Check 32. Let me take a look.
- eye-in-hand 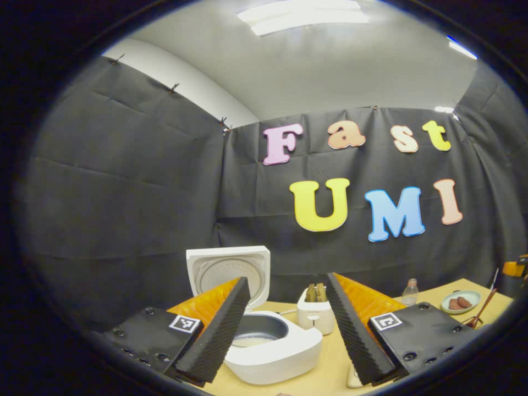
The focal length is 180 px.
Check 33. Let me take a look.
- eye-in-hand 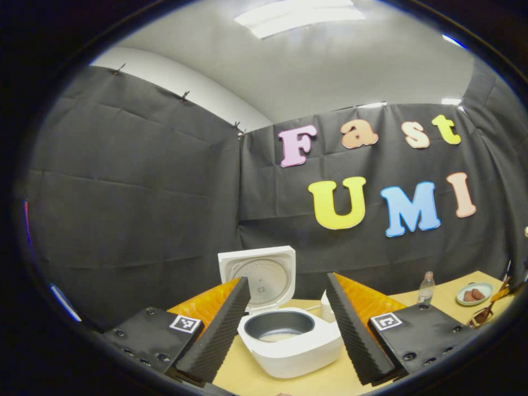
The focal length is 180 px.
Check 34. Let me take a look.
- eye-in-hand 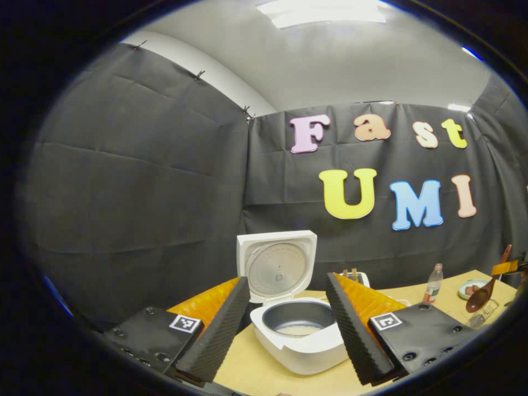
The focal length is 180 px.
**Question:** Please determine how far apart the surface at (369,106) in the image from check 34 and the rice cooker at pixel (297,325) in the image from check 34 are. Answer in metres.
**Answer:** about 1.511 m

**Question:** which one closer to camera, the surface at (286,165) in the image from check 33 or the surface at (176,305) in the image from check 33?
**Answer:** the surface at (176,305) in the image from check 33

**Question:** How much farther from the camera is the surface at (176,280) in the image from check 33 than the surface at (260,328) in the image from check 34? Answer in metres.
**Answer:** 0.411 m

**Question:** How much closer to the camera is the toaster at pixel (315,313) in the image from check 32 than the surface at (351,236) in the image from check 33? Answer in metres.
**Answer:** 0.407 m

